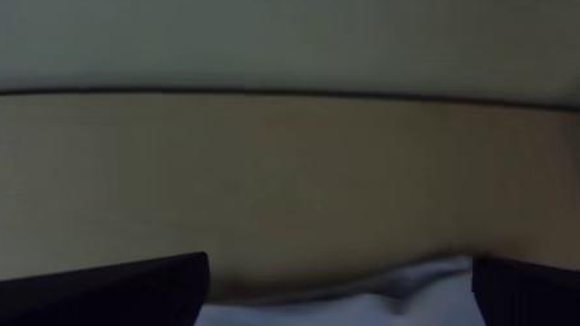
Distance from point <17, 84> to point <66, 186>, in cm?
15.3 cm

Is point <509, 82> less than 27 cm away from where the picture was taken? Yes or no?
No

is point <17, 84> further away than 80 cm from cam
Yes or no?
No

How far is point <502, 313> from where the picture was taken, in cm?
8.5 cm

Are the camera and point <330, 233> separated by more than 25 cm? Yes or no?
Yes

